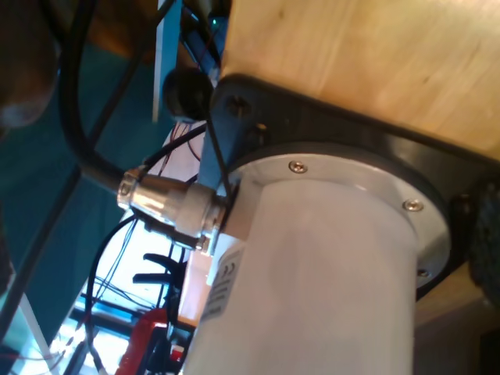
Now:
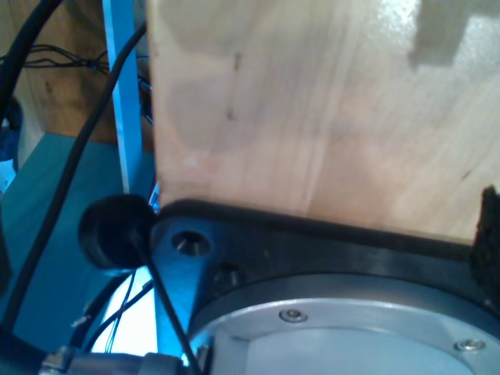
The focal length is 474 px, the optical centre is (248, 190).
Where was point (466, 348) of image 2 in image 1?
[411, 208]
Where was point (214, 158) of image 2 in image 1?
[265, 45]
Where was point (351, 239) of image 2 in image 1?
[346, 117]
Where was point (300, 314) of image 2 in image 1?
[303, 166]
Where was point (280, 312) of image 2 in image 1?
[290, 163]
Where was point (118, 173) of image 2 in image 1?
[149, 91]
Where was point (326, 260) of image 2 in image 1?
[326, 131]
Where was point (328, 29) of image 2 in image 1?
out of view
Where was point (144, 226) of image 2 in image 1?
[206, 92]
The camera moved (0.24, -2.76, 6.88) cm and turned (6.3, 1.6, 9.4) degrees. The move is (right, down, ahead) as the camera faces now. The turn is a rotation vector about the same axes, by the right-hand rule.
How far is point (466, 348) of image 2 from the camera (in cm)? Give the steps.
Match in image 1: (411, 208)
Lens distortion: small
Corrected for the turn = (411, 208) rotated by (-6.3, -1.6, -9.4) degrees = (402, 234)
Shift in y = 234 - 348 = -114 px
Pixels from centre = 234 - 190 = 44 px
Depth = (focal length · move down - pixels from centre · move ahead) / shift = (474 · (-2.76) - 44 · 6.88) / (-114) = (-1308.24 - 302.72) / (-114) = -1610.96 / (-114) = 14.1 cm
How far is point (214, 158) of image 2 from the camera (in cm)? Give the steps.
Match in image 1: (265, 45)
Lens distortion: small
Corrected for the turn = (265, 45) rotated by (-6.3, -1.6, -9.4) degrees = (232, 100)
Shift in y = 100 - 158 = -58 px
Pixels from centre = 100 - 190 = -90 px
Depth = (focal length · move down - pixels from centre · move ahead) / shift = (474 · (-2.76) - (-90) · 6.88) / (-58) = (-1308.24 - (-619.2)) / (-58) = -689.04 / (-58) = 11.9 cm
